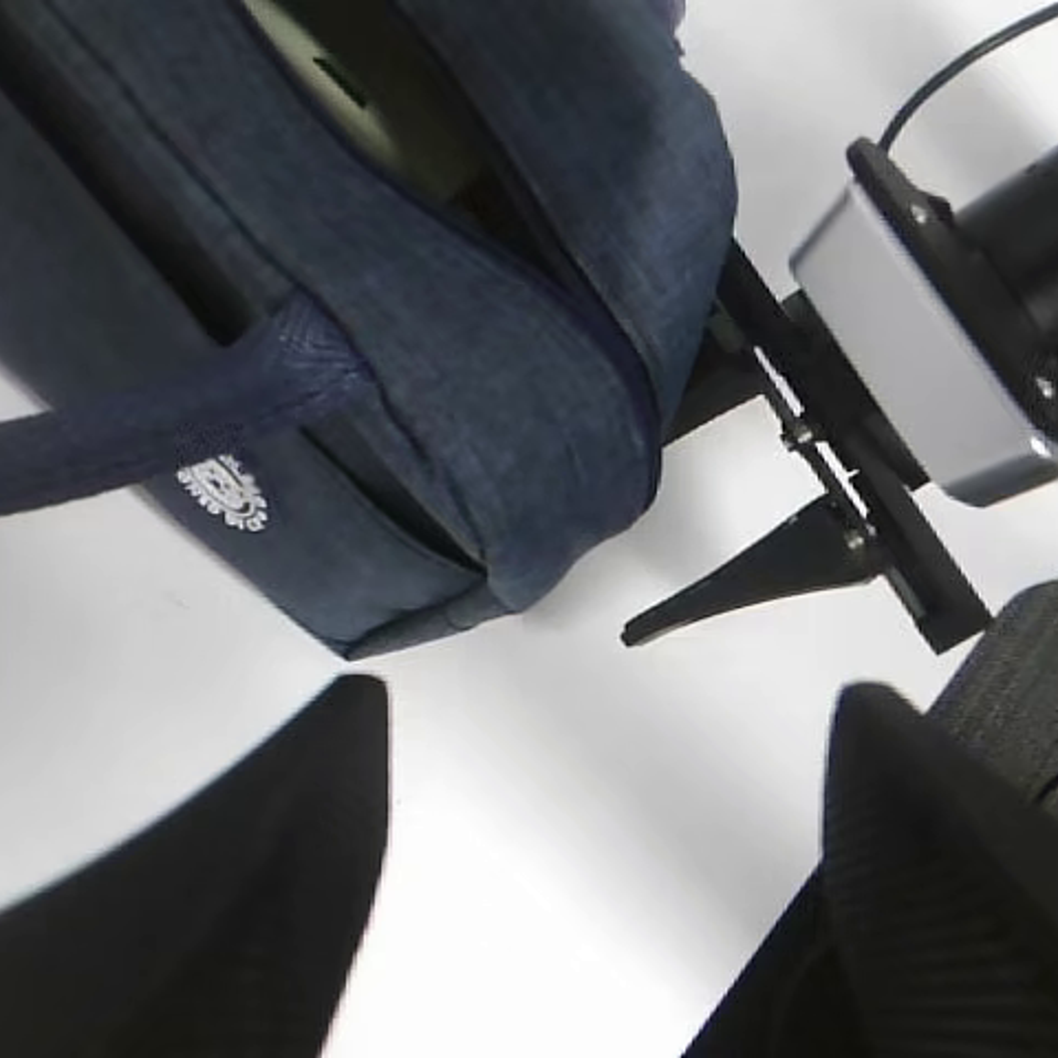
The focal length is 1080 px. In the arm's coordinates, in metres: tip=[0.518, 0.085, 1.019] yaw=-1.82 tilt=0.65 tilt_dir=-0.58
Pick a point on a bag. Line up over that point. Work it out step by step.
Bag: pixel (444, 329)
Going straight down, the gripper lands at: (420, 763)
Offset right in the image ~ -0.017 m (measured in the arm's xy plane; from this camera angle, the point appears right of the landing spot)
Offset up in the image ~ 0.071 m
Image right, in the arm's axes = (cos(yaw), sin(yaw)) = (cos(-1.82), sin(-1.82)) = (-0.247, -0.969)
Image up, in the arm's axes = (-sin(yaw), cos(yaw)) = (0.969, -0.247)
Move = offset right * image right + offset up * image up = -0.017 * (-0.247, -0.969) + 0.071 * (0.969, -0.247) = (0.073, -0.001) m
Target = tip + move = (0.518, 0.085) + (0.073, -0.001) = (0.591, 0.084) m
Distance to move = sqrt(0.073**2 + (-0.001)**2) = 0.073 m
Already lined up (within 0.02 m)? 0.073 >= 0.02, so no
